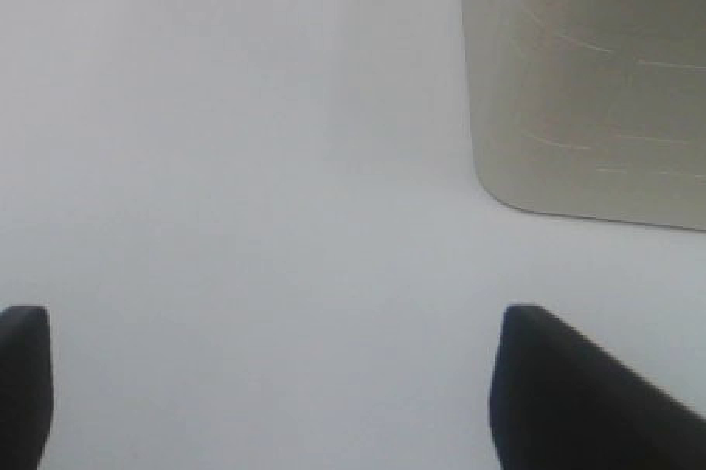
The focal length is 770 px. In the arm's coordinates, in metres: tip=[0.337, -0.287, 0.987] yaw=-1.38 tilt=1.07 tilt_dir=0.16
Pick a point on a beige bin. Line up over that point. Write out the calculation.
Beige bin: pixel (622, 47)
Going straight down, the gripper lands: below the image
Error right in the image ≈ 0.149 m
Error up in the image ≈ 0.180 m
Image right, in the arm's axes = (cos(yaw), sin(yaw)) = (cos(-1.38), sin(-1.38)) = (0.190, -0.982)
Image up, in the arm's axes = (-sin(yaw), cos(yaw)) = (0.982, 0.190)
Move = error right × image right + error up × image up = 0.149 × (0.190, -0.982) + 0.180 × (0.982, 0.190) = (0.205, -0.112) m
Goal = tip + move = (0.337, -0.287) + (0.205, -0.112) = (0.542, -0.399) m
Distance to move = √(0.205² + (-0.112)²) = 0.234 m
Lined up before the move (within 0.02 m)? 0.234 ≥ 0.02, so no
